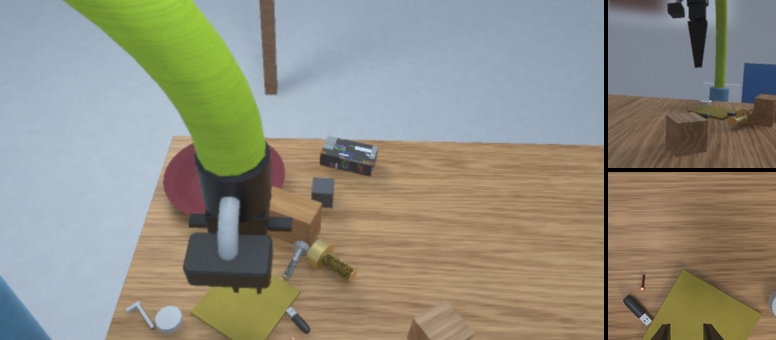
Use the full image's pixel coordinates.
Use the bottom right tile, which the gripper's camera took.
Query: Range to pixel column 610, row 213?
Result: ~23.6 cm
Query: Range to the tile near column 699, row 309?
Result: ~24.5 cm
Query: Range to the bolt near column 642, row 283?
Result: ~24.2 cm
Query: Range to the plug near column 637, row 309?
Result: ~23.6 cm
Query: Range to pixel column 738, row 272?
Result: ~24.9 cm
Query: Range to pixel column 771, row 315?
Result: ~25.6 cm
